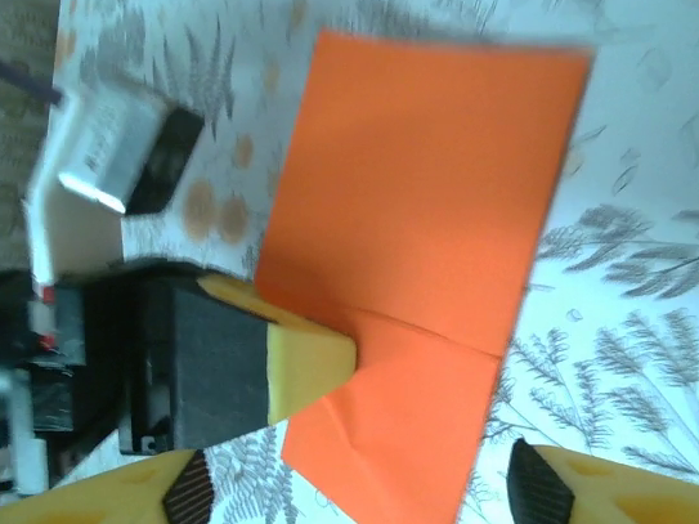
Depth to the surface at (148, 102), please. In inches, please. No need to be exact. 6
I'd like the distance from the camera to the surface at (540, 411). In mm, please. 161
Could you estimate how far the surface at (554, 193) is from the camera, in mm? 162
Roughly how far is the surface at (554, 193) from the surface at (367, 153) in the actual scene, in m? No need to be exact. 0.08
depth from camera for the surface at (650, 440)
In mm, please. 138
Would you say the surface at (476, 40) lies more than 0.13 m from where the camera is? Yes
